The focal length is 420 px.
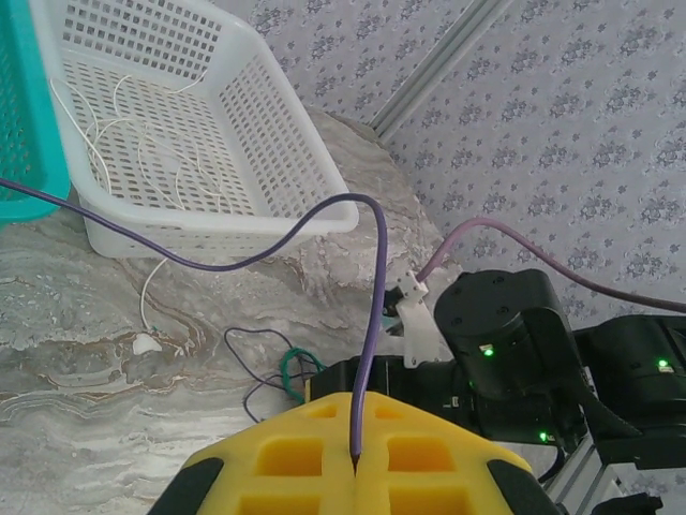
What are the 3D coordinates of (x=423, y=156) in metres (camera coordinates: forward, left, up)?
(0.903, -0.163, 0.219)

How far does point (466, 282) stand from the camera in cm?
27.0

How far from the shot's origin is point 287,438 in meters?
0.071

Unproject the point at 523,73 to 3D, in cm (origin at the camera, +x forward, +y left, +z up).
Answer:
(75.9, -31.9, 33.6)

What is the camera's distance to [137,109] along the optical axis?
47.2cm

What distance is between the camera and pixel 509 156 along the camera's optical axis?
0.783 metres

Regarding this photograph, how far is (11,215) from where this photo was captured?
0.219 meters

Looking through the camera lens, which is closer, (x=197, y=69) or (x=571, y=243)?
(x=197, y=69)

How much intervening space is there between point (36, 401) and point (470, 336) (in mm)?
273

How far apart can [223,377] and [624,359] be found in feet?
0.969

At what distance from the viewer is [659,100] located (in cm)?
62.8

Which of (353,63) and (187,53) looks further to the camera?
(353,63)

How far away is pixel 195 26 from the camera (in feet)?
1.687

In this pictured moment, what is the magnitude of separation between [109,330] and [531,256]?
679mm

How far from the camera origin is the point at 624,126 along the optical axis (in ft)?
2.160

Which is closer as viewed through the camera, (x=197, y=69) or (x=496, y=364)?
(x=496, y=364)

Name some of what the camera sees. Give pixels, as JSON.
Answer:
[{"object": "white wire", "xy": [95, 151]}, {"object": "purple cable", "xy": [379, 280]}]

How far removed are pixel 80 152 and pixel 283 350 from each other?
0.240 meters
